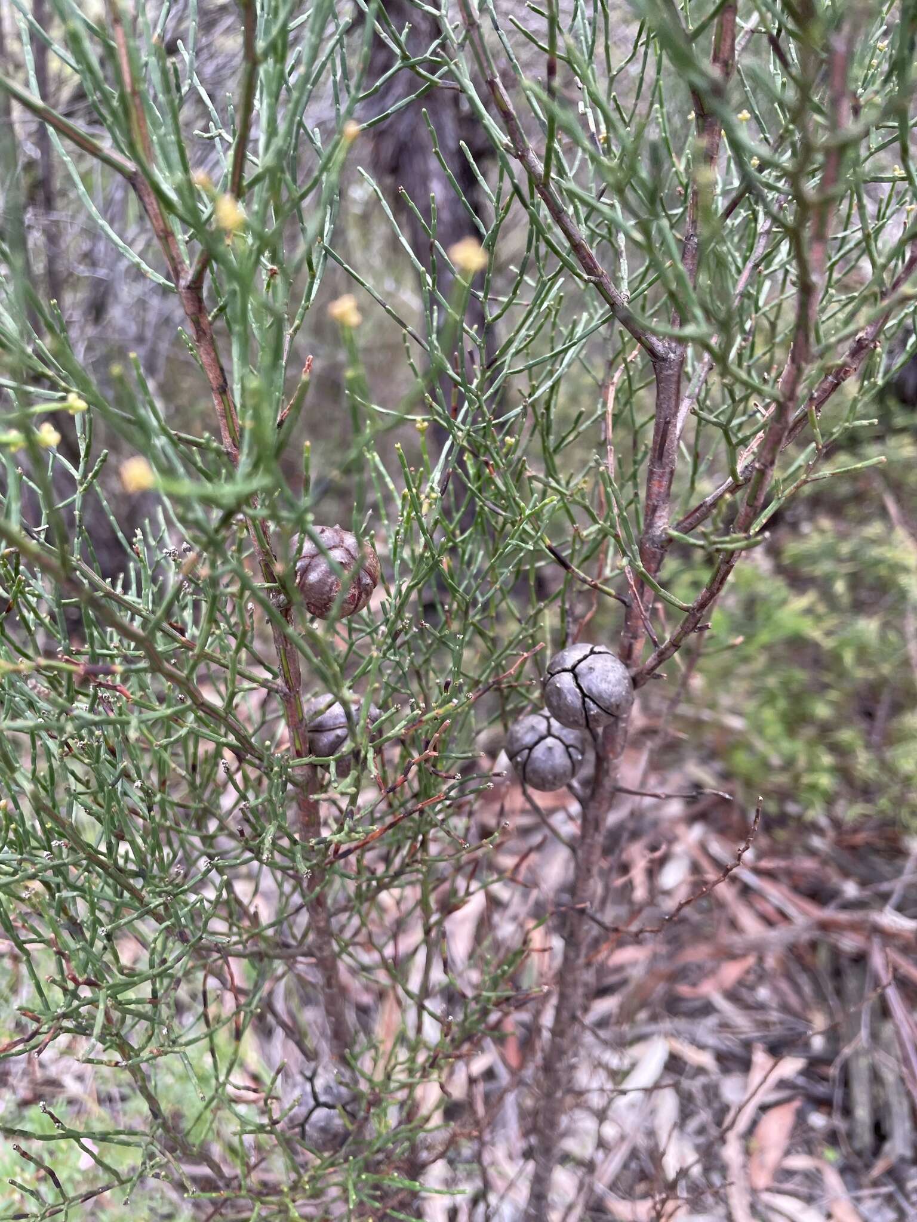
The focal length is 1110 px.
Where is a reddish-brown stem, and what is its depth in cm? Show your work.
Position in the image: (795, 364)
Edges: (643, 682), (849, 32)
Size in pixels = √((849 - 643)² + (682 - 32)²) = 682 px
True size ≈ 16.2 cm
Depth = focal length × true size / size in pixels = 1110 × 16.2 / 682 = 26.4 cm
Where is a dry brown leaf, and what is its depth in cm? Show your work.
Position in the image: (771, 1142)
Edges: (754, 1190), (790, 1099)
Size in pixels = √((790 - 754)² + (1190 - 1099)²) = 98 px
True size ≈ 5.2 cm
Depth = focal length × true size / size in pixels = 1110 × 5.2 / 98 = 58.9 cm
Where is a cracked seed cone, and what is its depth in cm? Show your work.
Position in the image: (329, 580)
Edges: (328, 619), (342, 529)
Size in pixels = √((342 - 328)² + (619 - 529)²) = 91 px
True size ≈ 2.6 cm
Depth = focal length × true size / size in pixels = 1110 × 2.6 / 91 = 31.7 cm
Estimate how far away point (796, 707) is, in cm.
78.4
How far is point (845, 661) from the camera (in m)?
0.768
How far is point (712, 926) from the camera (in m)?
0.696
